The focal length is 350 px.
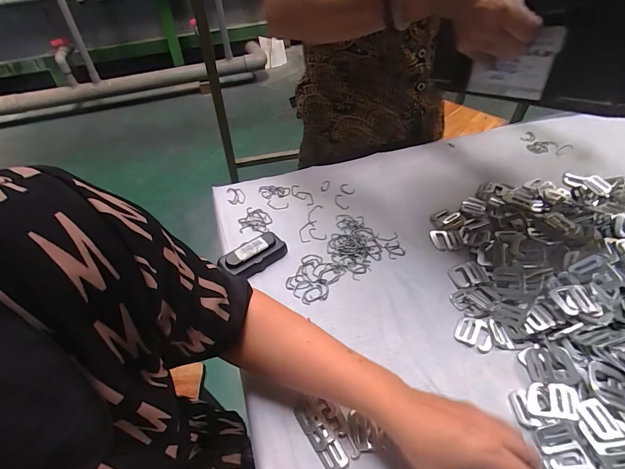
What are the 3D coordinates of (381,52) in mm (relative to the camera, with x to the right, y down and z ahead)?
(126, -334, 645)

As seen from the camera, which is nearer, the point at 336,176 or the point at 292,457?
the point at 292,457

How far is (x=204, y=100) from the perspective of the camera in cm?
254.5

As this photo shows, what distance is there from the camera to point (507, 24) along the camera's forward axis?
0.349 meters

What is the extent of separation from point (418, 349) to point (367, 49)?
1.694ft

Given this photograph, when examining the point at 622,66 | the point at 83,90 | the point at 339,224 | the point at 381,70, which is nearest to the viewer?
the point at 622,66

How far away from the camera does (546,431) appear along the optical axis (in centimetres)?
37.6

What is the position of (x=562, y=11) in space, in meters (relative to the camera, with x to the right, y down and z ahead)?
(0.227, -0.204, 0.329)

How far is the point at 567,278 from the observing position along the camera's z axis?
47.6cm

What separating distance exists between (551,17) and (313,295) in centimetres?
39.8

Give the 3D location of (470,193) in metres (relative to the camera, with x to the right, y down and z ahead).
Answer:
(0.286, -0.075, 0.646)

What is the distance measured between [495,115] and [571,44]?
97.3 cm

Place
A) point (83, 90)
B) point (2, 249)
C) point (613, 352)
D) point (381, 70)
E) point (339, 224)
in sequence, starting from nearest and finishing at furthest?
point (2, 249), point (613, 352), point (339, 224), point (381, 70), point (83, 90)

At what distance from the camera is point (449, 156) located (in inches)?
28.59

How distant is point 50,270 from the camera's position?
0.162m

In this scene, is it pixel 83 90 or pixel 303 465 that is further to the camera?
pixel 83 90

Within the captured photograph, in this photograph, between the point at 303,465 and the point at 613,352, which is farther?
the point at 613,352

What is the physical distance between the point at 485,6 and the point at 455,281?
33.4 centimetres

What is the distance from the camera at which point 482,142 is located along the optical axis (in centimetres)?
76.7

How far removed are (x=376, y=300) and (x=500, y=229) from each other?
0.795 feet

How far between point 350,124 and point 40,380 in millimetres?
642

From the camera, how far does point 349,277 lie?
0.520 metres

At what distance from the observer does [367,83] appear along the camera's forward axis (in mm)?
671
